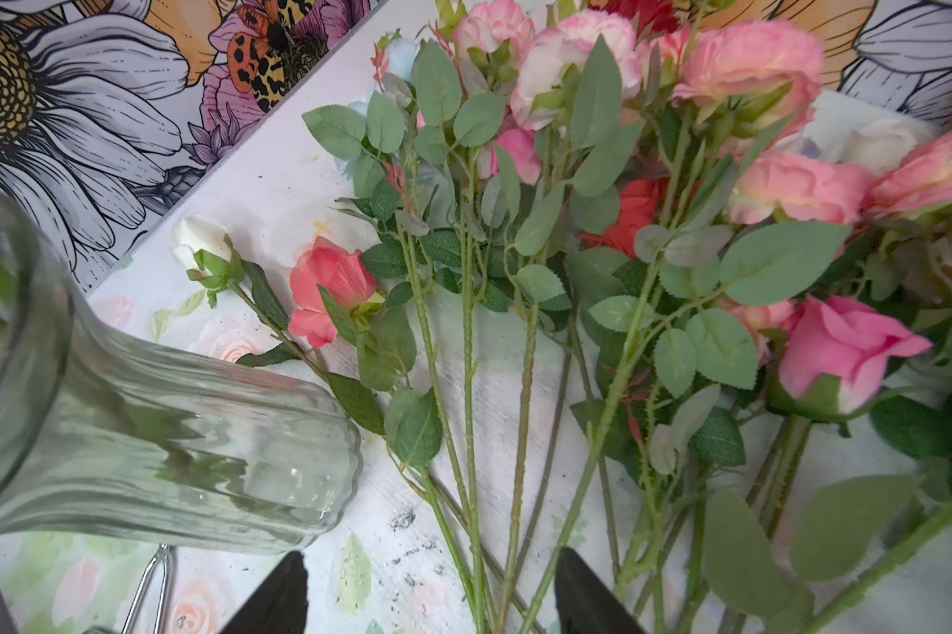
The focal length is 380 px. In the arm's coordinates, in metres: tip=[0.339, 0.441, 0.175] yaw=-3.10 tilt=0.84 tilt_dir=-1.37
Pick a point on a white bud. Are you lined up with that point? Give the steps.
White bud: pixel (202, 243)
Going straight down, the gripper lands at: (472, 529)
Offset right in the image ≈ -0.210 m
Offset up in the image ≈ 0.197 m
Image right, in the arm's axes = (cos(yaw), sin(yaw)) = (cos(-3.10), sin(-3.10)) = (-0.999, -0.042)
Image up, in the arm's axes = (-sin(yaw), cos(yaw)) = (0.042, -0.999)
Move = offset right * image right + offset up * image up = -0.210 * (-0.999, -0.042) + 0.197 * (0.042, -0.999) = (0.218, -0.188) m
Target = tip + move = (0.339, 0.441) + (0.218, -0.188) = (0.557, 0.253) m
Length of the move = sqrt(0.218^2 + (-0.188)^2) = 0.288 m
Lined up (within 0.02 m)? 0.288 >= 0.02, so no
